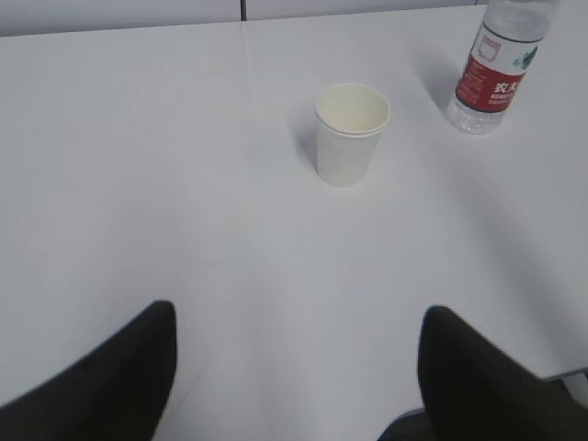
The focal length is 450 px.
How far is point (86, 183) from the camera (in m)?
0.437
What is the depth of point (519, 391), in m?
0.079
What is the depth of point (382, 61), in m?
0.600
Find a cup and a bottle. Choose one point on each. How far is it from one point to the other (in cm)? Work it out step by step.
Cup: at (350, 133), depth ≈ 38.7 cm
Bottle: at (496, 68), depth ≈ 42.9 cm
Offset in the image plane ≈ 15.8 cm
Depth offset = 42.9 − 38.7 = 4.2 cm
Straight-line distance = √(offset in the image plane² + depth offset²) = √(15.8² + 4.2²) = 16.3 cm
